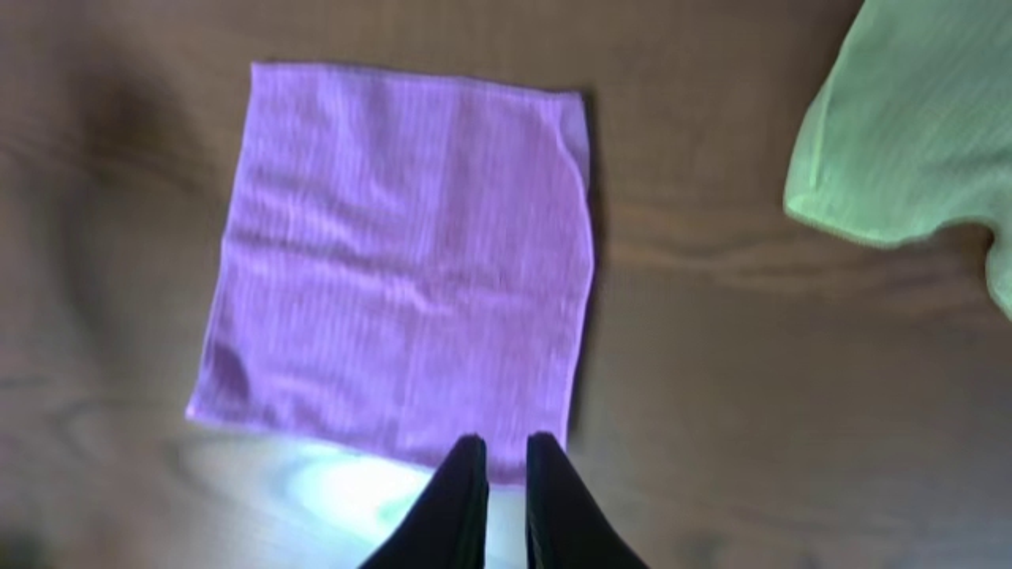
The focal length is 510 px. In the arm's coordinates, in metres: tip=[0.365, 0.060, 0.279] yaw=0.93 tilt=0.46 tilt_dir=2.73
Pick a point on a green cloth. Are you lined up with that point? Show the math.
Green cloth: at (902, 165)
Going straight down, the gripper lands at: (547, 338)
Offset right in the picture ≈ 0.223 m
Offset up in the picture ≈ 0.115 m
Picture right, in the arm's axes = (cos(yaw), sin(yaw)) = (cos(0.93), sin(0.93)) = (0.598, 0.802)
Picture up, in the arm's axes = (-sin(yaw), cos(yaw)) = (-0.802, 0.598)
Move = offset right * picture right + offset up * picture up = 0.223 * (0.598, 0.802) + 0.115 * (-0.802, 0.598) = (0.041, 0.248) m
Goal = tip + move = (0.365, 0.060) + (0.041, 0.248) = (0.406, 0.308) m
Length of the move = sqrt(0.041^2 + 0.248^2) = 0.251 m
Lined up (within 0.02 m)? 0.251 >= 0.02, so no
